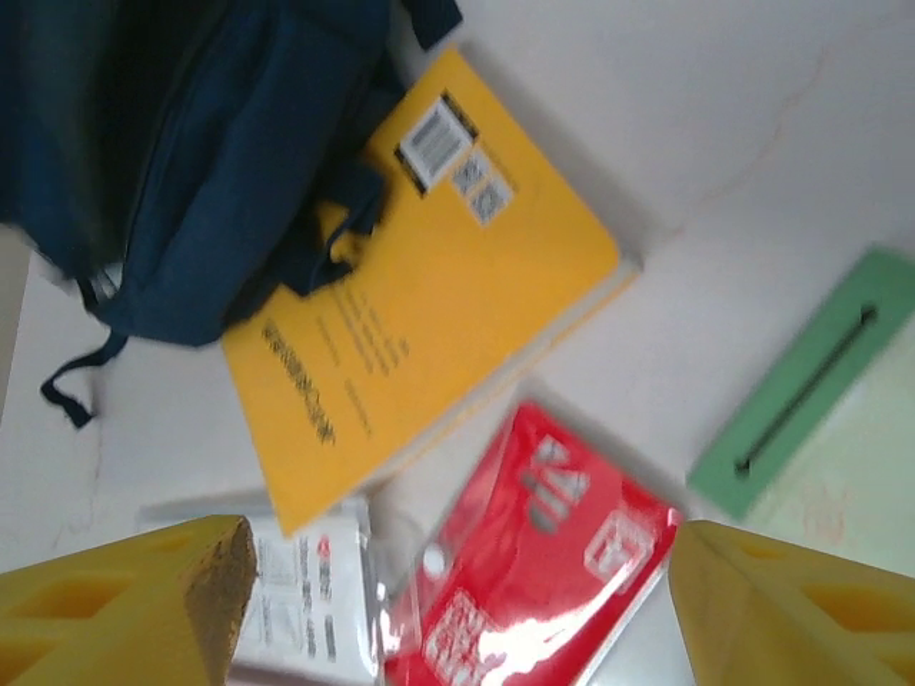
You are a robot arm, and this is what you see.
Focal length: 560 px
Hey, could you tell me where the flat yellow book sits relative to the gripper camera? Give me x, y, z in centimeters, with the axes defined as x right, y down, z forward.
(-1.1, -0.6, 24.5)
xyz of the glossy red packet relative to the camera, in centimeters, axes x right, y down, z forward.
(3.2, 8.8, 21.6)
